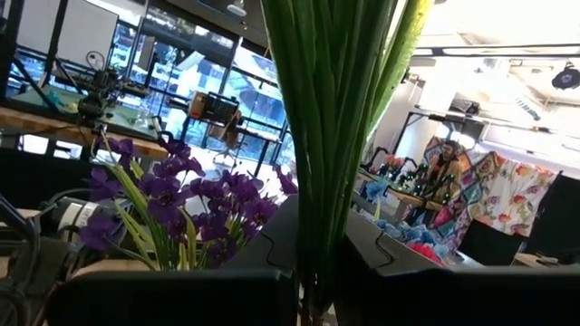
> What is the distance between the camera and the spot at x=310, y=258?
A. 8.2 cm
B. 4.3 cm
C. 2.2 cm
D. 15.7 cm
A. 8.2 cm
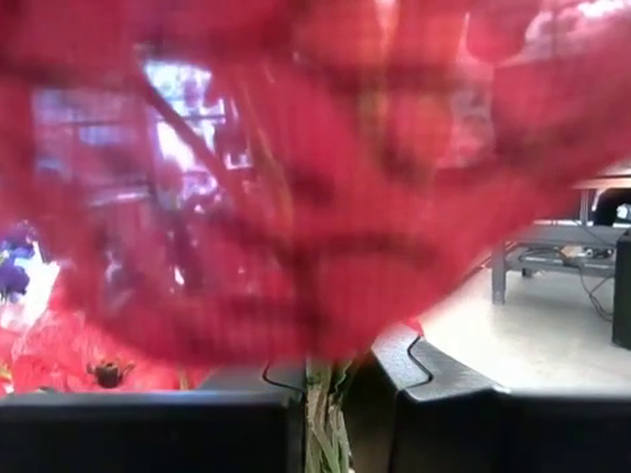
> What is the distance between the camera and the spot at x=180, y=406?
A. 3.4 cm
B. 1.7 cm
A. 3.4 cm
